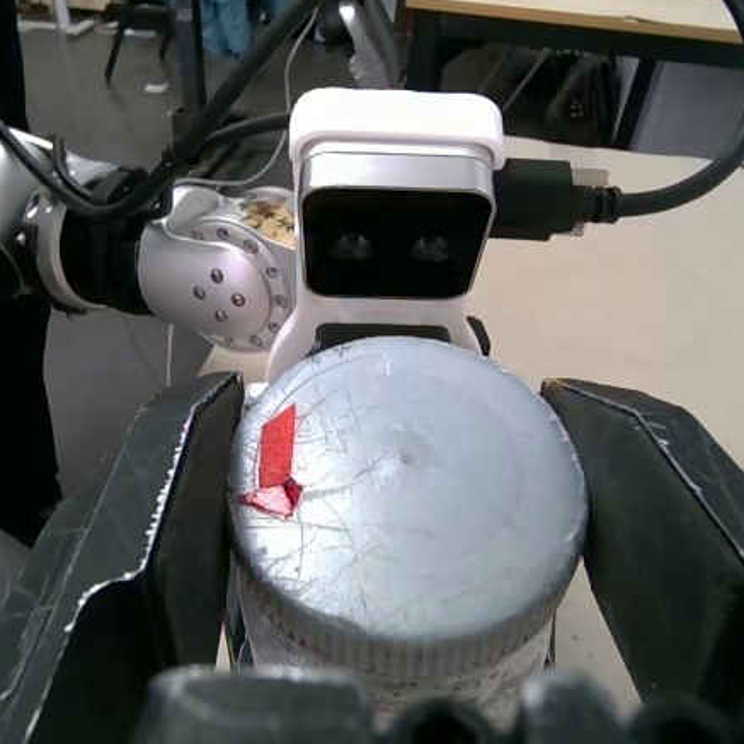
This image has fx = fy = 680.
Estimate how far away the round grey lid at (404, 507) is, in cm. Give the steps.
Physical size ≈ 4.4 cm
Endpoints: (232, 507), (584, 507)
Apparent size = 584 − 232 = 352 px
Depth = focal length × physical size / apparent size = 680 × 4.4 / 352 = 8.5 cm
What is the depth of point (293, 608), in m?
0.075
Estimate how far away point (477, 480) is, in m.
0.084
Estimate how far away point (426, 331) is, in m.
0.172
